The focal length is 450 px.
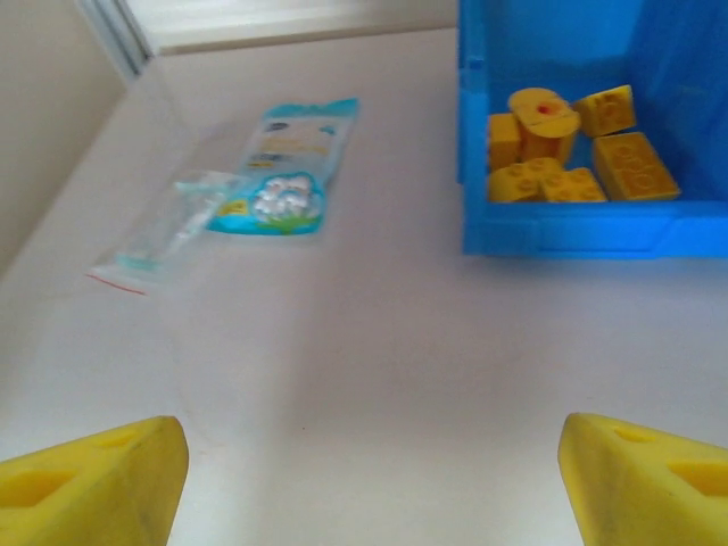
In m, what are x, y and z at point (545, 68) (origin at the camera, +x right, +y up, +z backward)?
(0.159, 0.179, -0.390)

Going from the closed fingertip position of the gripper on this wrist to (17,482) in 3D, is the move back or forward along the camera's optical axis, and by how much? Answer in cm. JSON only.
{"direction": "back", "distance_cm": 2.4}

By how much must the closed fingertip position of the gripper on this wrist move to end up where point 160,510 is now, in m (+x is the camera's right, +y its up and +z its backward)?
(-0.041, -0.011, 0.008)

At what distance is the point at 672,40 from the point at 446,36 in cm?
24.1

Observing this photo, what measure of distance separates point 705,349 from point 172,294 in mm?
338

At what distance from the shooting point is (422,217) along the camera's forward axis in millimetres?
333

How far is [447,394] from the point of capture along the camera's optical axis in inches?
9.92

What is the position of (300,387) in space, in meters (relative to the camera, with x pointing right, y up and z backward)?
(-0.038, -0.068, -0.266)

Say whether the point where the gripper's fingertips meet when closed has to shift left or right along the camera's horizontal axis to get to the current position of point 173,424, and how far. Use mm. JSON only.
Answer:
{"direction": "left", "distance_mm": 41}

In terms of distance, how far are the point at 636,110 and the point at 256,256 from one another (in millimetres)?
320

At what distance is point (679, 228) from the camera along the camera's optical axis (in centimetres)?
23.7

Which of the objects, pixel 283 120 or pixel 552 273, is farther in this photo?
pixel 283 120

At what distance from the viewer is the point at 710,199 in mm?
251

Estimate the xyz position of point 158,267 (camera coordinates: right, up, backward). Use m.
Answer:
(-0.153, 0.003, -0.330)

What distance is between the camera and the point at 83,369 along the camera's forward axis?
293mm

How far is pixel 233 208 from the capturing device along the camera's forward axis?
343mm

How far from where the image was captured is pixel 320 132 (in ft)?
1.29

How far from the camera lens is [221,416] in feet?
0.86

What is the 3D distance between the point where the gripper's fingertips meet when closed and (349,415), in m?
0.17

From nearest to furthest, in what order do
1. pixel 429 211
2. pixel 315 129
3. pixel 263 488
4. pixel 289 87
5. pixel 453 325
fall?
pixel 263 488
pixel 453 325
pixel 429 211
pixel 315 129
pixel 289 87

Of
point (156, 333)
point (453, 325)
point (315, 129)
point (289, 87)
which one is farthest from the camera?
point (289, 87)

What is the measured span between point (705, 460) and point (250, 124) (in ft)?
1.43

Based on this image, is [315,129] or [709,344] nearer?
[709,344]

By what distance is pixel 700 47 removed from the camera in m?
0.27

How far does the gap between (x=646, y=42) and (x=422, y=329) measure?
0.28m

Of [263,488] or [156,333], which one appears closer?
[263,488]

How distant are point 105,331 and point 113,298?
0.091ft
